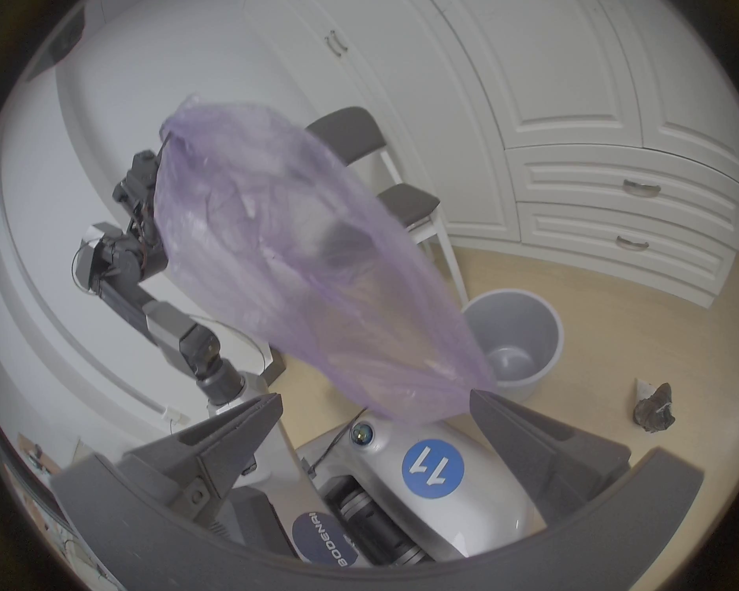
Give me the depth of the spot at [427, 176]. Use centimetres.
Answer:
Roughly 76.0 centimetres from the viewpoint.
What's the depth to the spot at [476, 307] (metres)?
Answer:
0.450 metres.
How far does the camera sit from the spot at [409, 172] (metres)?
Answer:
The camera is 0.807 metres from the spot at [409, 172].
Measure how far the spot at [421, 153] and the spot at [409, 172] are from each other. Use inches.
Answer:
Just about 4.8 inches.
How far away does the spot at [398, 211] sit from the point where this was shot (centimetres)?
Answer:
It's roughly 52.0 centimetres from the lens.
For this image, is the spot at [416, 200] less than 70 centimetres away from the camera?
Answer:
Yes.
